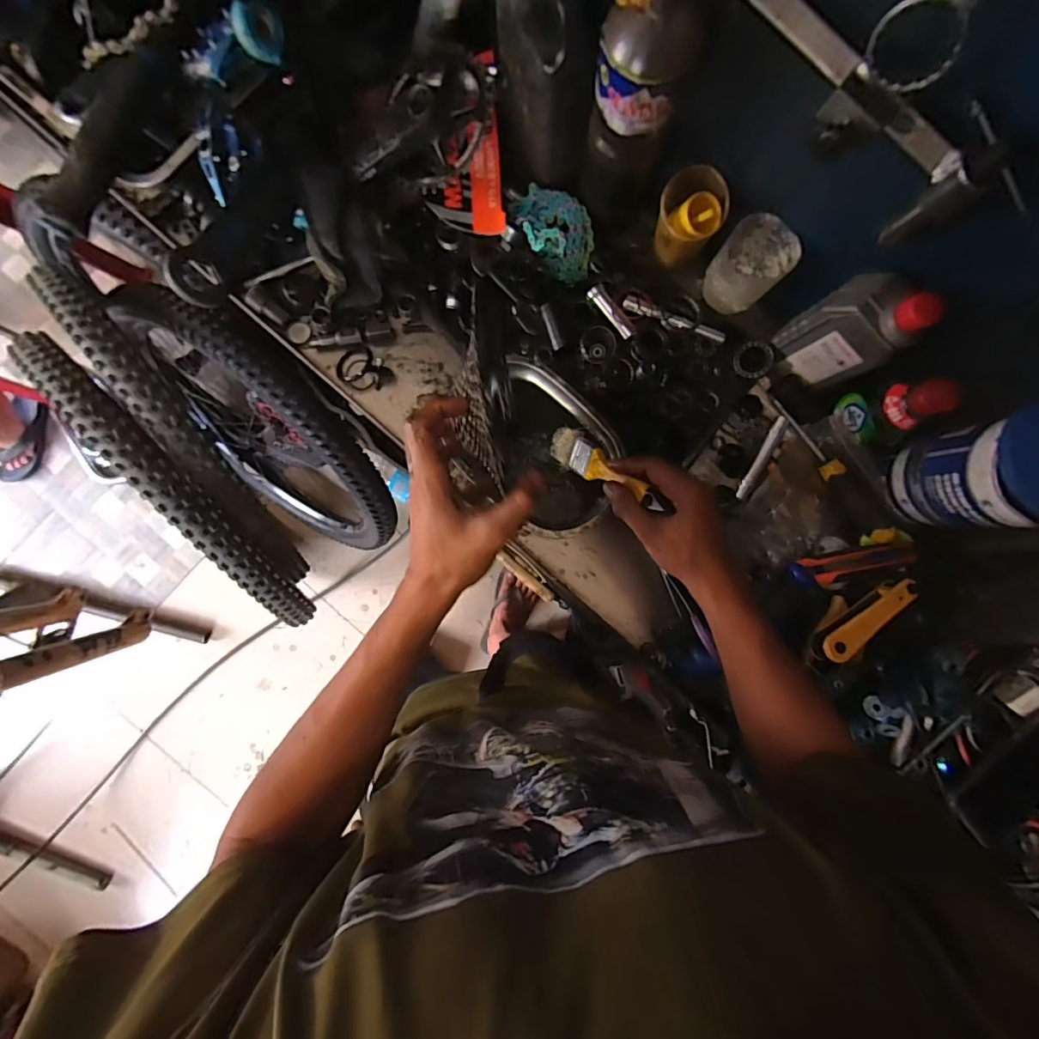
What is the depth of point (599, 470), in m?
0.50
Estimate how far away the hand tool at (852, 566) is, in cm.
56.0
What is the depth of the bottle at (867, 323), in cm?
49.8
